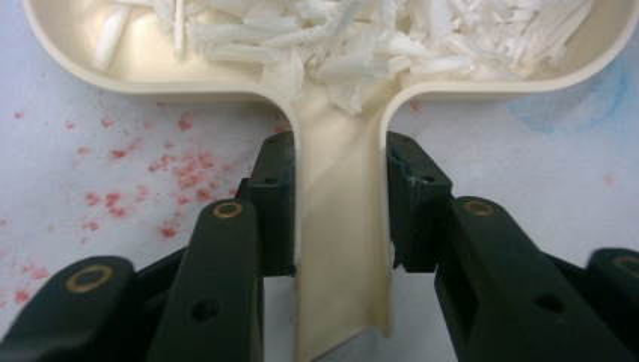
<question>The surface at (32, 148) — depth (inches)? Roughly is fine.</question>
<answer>4 inches</answer>
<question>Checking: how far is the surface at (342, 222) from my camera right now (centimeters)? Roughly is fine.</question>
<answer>10 centimeters</answer>
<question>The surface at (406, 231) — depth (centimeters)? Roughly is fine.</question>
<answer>8 centimeters</answer>
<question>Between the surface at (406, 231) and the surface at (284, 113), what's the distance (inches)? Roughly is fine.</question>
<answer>2 inches</answer>
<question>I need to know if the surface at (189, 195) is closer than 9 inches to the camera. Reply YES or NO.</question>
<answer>YES</answer>
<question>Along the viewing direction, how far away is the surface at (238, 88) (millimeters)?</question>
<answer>89 millimeters</answer>
